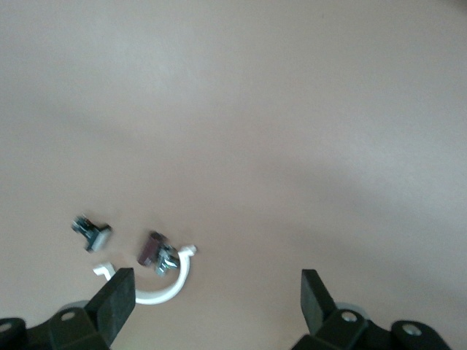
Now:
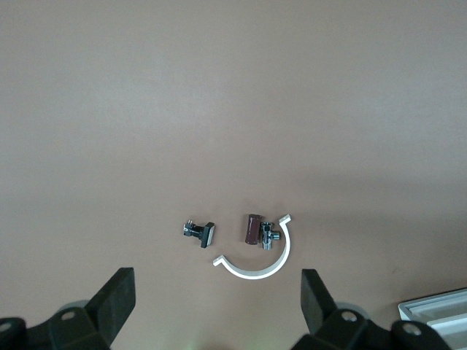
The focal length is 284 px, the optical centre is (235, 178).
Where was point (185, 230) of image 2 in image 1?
[74, 225]
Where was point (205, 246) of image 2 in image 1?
[89, 249]
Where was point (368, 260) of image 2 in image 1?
[263, 319]
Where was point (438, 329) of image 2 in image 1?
out of view
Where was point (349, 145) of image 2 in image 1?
[285, 195]
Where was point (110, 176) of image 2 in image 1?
[4, 133]
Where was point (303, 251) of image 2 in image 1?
[198, 288]
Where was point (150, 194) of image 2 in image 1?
[47, 170]
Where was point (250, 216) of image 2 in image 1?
[151, 234]
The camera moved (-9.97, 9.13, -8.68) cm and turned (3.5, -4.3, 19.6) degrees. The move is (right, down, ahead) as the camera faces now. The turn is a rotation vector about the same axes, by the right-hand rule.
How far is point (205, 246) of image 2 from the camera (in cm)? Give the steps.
In image 1: (89, 249)
Lens distortion: small
Without the rotation = (89, 249) rotated by (-3.5, 4.3, -19.6) degrees = (146, 306)
Parallax in y = 306 - 246 = 60 px
Pixels from centre = 306 - 178 = 128 px
Depth = (focal length × move down - pixels from centre × move ahead) / parallax = (284 × 9.13 - 128 × (-8.68)) / 60 = (2592.92 - (-1111.04)) / 60 = 3703.96 / 60 = 61.7 cm
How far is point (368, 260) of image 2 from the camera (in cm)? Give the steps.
In image 1: (263, 319)
Lens distortion: small
Without the rotation = (263, 319) rotated by (-3.5, 4.3, -19.6) degrees = (337, 321)
Parallax in y = 321 - 260 = 61 px
Pixels from centre = 321 - 178 = 143 px
Depth = (focal length × move down - pixels from centre × move ahead) / parallax = (284 × 9.13 - 143 × (-8.68)) / 61 = (2592.92 - (-1241.24)) / 61 = 3834.16 / 61 = 62.9 cm
